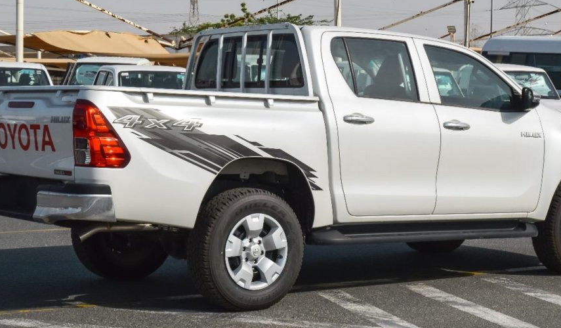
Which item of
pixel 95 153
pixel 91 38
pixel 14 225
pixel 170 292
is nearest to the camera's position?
pixel 95 153

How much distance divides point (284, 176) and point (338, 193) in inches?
15.4

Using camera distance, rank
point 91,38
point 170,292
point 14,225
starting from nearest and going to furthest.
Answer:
point 170,292
point 14,225
point 91,38

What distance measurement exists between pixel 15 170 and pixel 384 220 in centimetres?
259

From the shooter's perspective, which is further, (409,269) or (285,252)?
(409,269)

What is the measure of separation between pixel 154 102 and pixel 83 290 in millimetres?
1864

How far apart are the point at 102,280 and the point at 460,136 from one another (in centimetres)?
295

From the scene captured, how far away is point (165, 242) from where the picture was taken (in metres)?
6.81

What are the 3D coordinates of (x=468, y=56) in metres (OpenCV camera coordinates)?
(1.48, -0.85, 7.99)

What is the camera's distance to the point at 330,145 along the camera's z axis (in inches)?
276

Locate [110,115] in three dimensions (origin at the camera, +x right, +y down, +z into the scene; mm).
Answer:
(-1026, -292, 6154)

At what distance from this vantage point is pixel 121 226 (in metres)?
6.36

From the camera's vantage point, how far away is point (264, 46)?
7.69 meters

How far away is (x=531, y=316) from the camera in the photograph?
668cm

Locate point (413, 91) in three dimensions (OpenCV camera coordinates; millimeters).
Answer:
(995, -541, 7570)

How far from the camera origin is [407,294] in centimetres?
739

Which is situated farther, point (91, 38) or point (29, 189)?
point (91, 38)

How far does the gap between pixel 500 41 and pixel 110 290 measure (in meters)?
22.7

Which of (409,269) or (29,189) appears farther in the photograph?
(409,269)

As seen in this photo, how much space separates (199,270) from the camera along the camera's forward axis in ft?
21.3

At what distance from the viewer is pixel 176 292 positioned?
292 inches

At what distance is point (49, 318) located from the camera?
6444mm

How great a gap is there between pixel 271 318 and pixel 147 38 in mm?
38372
